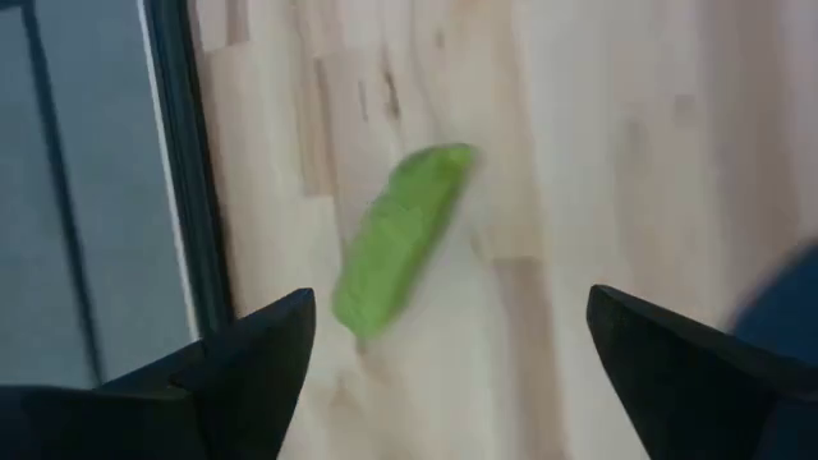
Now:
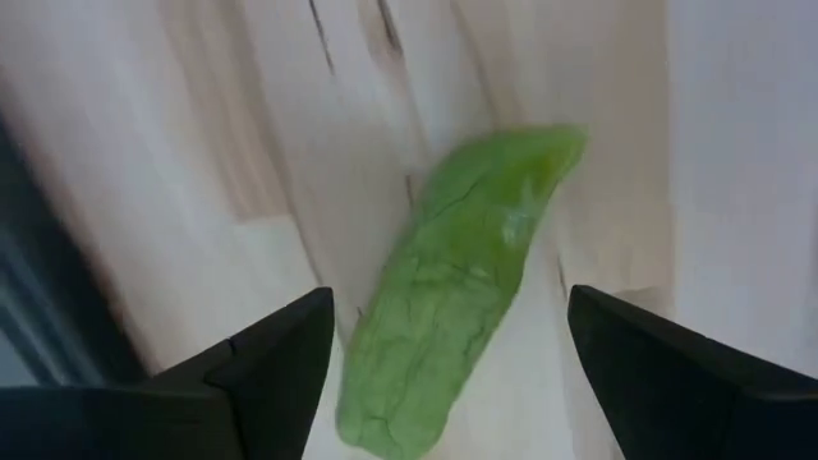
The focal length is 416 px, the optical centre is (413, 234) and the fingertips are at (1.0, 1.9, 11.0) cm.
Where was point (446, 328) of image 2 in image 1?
[392, 238]
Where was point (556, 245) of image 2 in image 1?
[474, 227]
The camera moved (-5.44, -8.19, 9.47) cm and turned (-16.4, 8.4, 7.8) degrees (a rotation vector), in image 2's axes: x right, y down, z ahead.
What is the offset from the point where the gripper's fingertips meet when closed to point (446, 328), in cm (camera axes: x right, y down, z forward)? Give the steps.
In image 1: (392, 238)
Lens distortion: small
Without the rotation = (392, 238) rotated by (16.4, -8.4, -7.8) degrees = (320, 122)
Disparity in y = 122 - 328 = -206 px
Pixels from centre = 122 - 234 = -112 px
Depth = (focal length * move down - pixels from centre * move ahead) / disparity = (416 * (-8.19) - (-112) * 9.47) / (-206) = (-3407.04 - (-1060.64)) / (-206) = -2346.4 / (-206) = 11.4 cm
Right of the camera = (x - centre x) * depth / focal length = (446 - 413) * 11.4 / 416 = 0.9 cm
Down from the camera = (y - centre y) * depth / focal length = (328 - 234) * 11.4 / 416 = 2.6 cm
Offset = (right, down, depth) - fingertips = (0.9, 2.6, 11.4) - (1.0, 1.9, 11.0) = (-0.1, 0.7, 0.4) cm
Between the fingers? yes
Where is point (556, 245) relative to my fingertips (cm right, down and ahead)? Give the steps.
In image 1: (474, 227)
Lens distortion: small
Without the rotation = (474, 227) rotated by (16.4, -8.4, -7.8) degrees = (404, 100)
Disparity in x = 404 - 556 = -152 px
Pixels from centre = 404 - 413 = -9 px
Depth = (focal length * move right - pixels from centre * move ahead) / disparity = (416 * (-5.44) - (-9) * 9.47) / (-152) = (-2263.04 - (-85.23)) / (-152) = -2177.81 / (-152) = 14.3 cm
Right of the camera = (x - centre x) * depth / focal length = (556 - 413) * 14.3 / 416 = 4.9 cm
Down from the camera = (y - centre y) * depth / focal length = (245 - 234) * 14.3 / 416 = 0.4 cm
Offset = (right, down, depth) - fingertips = (4.9, 0.4, 14.3) - (1.0, 1.9, 11.0) = (3.9, -1.5, 3.3) cm
Between the fingers? no
